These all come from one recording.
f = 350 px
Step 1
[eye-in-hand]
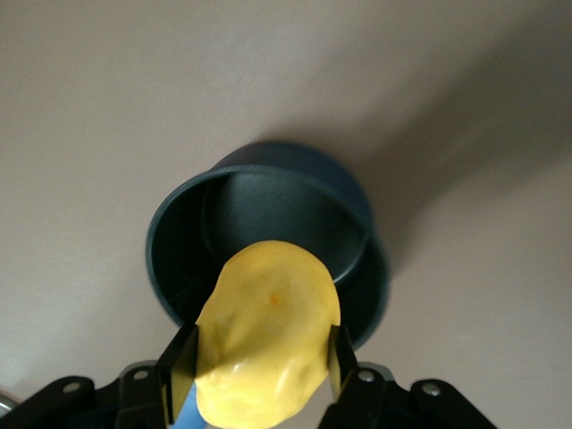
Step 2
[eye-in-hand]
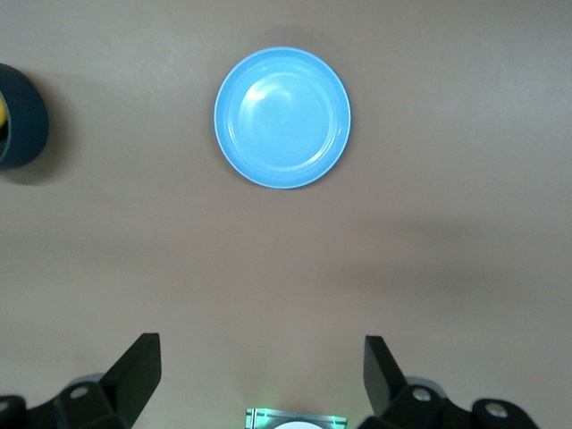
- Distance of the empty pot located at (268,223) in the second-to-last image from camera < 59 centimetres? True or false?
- True.
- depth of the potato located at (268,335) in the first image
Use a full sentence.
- The distance between the camera and the potato located at (268,335) in the first image comes out to 13.6 centimetres.
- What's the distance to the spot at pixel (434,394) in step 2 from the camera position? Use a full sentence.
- The distance from the camera to the spot at pixel (434,394) in step 2 is 10.4 centimetres.
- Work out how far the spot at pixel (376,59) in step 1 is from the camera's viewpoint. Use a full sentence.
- From where the picture was taken, the spot at pixel (376,59) in step 1 is about 23.6 centimetres away.
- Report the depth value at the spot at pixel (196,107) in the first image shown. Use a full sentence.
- The z-distance from the camera to the spot at pixel (196,107) in the first image shown is 27.2 centimetres.
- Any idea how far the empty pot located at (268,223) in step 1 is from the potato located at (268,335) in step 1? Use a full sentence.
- The straight-line distance between the empty pot located at (268,223) in step 1 and the potato located at (268,335) in step 1 is 15.9 centimetres.
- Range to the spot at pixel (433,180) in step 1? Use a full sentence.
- The camera depth at the spot at pixel (433,180) in step 1 is 26.5 centimetres.
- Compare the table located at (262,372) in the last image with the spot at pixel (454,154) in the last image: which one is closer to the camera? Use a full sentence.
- The table located at (262,372) in the last image and the spot at pixel (454,154) in the last image differ in depth, and the closer of them is the spot at pixel (454,154) in the last image.
